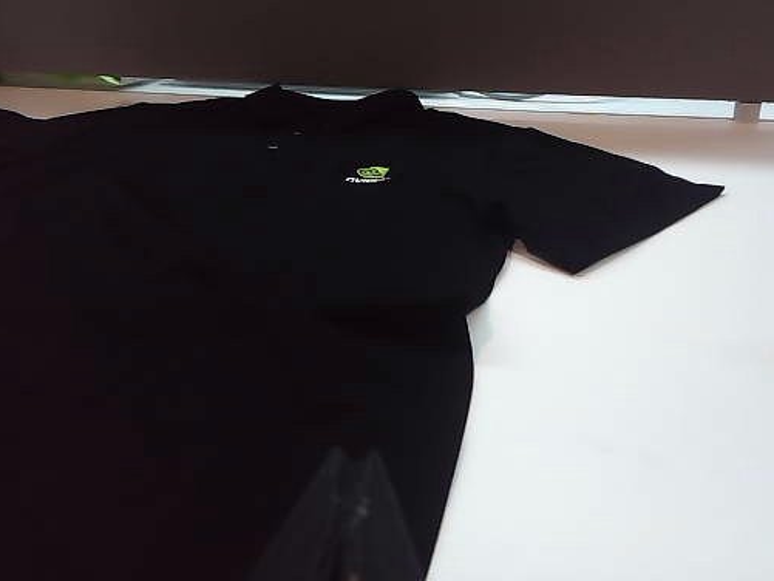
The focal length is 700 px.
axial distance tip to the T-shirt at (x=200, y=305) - 0.26 m.
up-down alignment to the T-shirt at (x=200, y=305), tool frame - Down: 0.19 m.
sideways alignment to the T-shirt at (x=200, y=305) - Left: 0.13 m.
